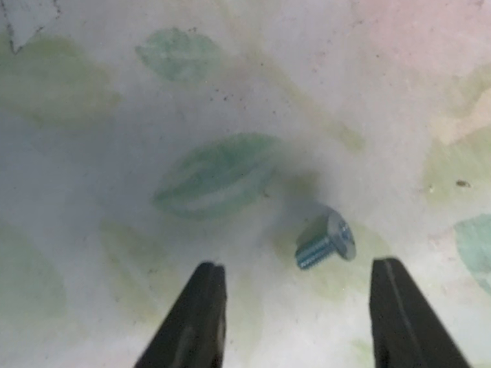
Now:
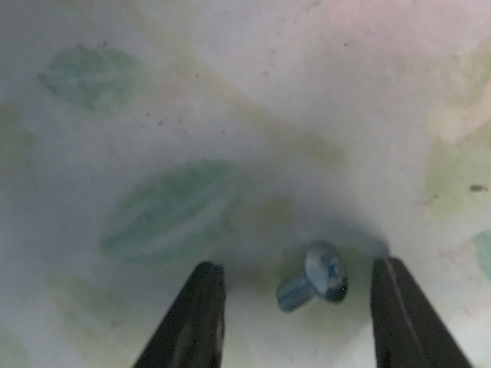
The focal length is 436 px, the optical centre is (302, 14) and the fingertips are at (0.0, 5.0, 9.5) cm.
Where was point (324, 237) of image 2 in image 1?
[340, 211]
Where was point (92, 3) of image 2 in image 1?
out of view
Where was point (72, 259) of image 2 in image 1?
[126, 208]
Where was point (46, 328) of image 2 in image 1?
[88, 270]
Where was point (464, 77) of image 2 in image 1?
[461, 93]
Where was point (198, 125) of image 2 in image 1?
[255, 104]
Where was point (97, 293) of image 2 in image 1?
[141, 241]
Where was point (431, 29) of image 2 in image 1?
[441, 53]
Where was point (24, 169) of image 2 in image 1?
[105, 122]
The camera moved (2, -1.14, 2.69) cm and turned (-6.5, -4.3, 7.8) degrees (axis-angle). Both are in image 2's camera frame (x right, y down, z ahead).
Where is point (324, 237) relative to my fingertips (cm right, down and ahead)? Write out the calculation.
Same point in image 1: (340, 211)
Lens distortion: small
Corrected for the turn = (340, 211) rotated by (6.5, 4.3, -7.8) degrees = (393, 147)
Shift in y = 147 - 237 = -90 px
Pixels from centre = 147 - 14 = 133 px
Depth = (focal length * move down - pixels from centre * move ahead) / shift = (436 * (-1.14) - 133 * 2.69) / (-90) = (-497.04 - 357.77) / (-90) = -854.81 / (-90) = 9.5 cm
Right of the camera ≈ 0.5 cm
Down from the camera ≈ 4.5 cm
From the fingertips = (right, down, depth) - fingertips = (0.5, 4.5, 9.5) - (0.0, 5.0, 9.5) = (0.5, -0.5, 0.0) cm
Between the fingers? yes
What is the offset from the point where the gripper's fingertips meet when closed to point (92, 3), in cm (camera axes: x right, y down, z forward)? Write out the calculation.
Same point in image 1: out of view, so can't triangulate
Depth by eye ≈ 8.5 cm
Right of the camera = (x - centre x) * depth / focal length = (92 - 302) * 8.5 / 436 = -4.1 cm
Down from the camera = (y - centre y) * depth / focal length = (3 - 14) * 8.5 / 436 = -0.2 cm
From the fingertips = (right, down, depth) - fingertips = (-4.1, -0.2, 8.5) - (0.0, 5.0, 9.5) = (-4.1, -5.2, -1.0) cm
Between the fingers? no
